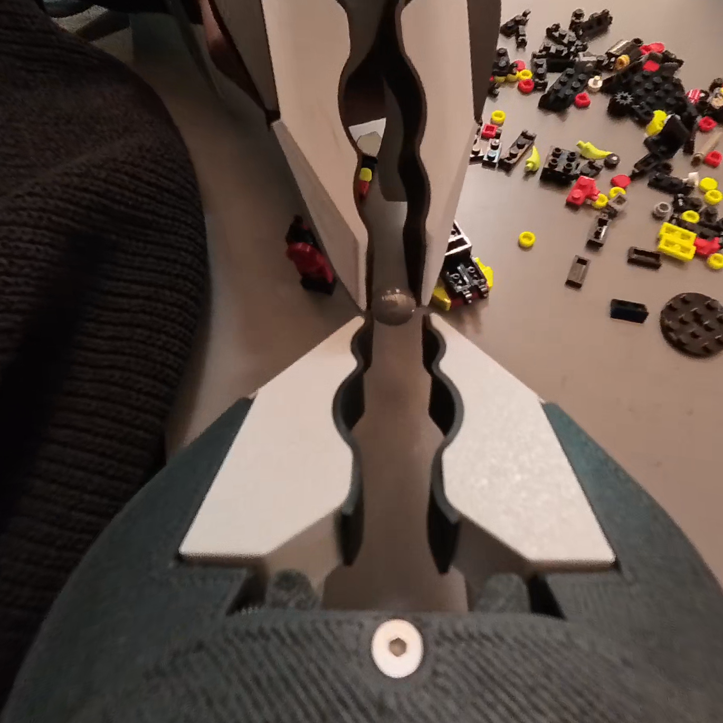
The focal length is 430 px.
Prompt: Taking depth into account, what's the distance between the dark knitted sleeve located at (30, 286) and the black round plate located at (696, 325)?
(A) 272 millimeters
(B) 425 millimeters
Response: (A)

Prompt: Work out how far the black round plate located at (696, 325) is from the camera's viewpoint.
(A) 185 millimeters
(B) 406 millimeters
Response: (A)

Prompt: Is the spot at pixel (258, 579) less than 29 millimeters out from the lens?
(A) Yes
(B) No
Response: (B)

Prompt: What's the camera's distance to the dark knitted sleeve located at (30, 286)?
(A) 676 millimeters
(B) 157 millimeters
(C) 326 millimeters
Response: (B)

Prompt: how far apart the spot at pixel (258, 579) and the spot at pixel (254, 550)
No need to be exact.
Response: 4 millimeters

